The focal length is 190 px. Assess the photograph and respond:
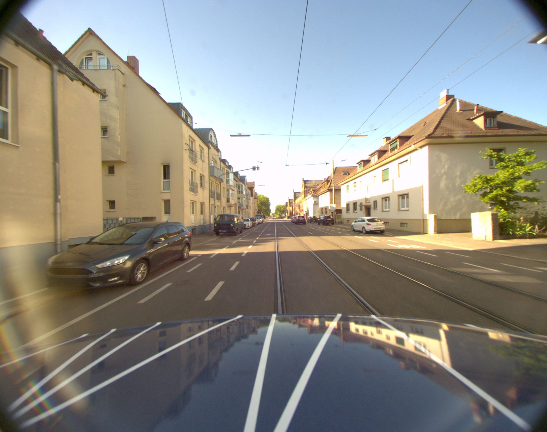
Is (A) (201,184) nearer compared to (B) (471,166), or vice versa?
(B) (471,166)

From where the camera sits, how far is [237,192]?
119 ft

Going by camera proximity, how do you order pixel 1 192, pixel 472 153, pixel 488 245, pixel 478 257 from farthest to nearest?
pixel 472 153
pixel 488 245
pixel 478 257
pixel 1 192

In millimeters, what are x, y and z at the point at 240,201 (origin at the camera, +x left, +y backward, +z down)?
(7208, -40517, -3595)

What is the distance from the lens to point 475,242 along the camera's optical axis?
423 inches

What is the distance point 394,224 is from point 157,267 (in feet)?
64.1

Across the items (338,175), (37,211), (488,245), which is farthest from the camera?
(338,175)

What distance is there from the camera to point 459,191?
1407cm

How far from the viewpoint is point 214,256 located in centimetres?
860

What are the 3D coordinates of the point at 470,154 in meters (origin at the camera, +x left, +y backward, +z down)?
(-14.26, -13.99, -4.66)

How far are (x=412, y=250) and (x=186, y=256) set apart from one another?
33.7 feet

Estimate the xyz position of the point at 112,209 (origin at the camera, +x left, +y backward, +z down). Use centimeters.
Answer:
(1257, -1487, -69)

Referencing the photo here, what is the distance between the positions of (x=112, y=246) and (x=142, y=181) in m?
11.2

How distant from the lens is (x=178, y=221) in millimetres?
14626

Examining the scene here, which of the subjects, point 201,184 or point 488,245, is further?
point 201,184

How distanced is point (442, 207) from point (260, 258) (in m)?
14.6

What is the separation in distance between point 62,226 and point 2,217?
4.62 ft

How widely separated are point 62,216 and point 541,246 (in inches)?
778

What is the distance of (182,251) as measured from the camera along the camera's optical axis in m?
7.14

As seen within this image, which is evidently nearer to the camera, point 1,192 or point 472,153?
point 1,192

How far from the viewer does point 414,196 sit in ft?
50.7

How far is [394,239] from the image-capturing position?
14297mm

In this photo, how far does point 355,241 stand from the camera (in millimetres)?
12201
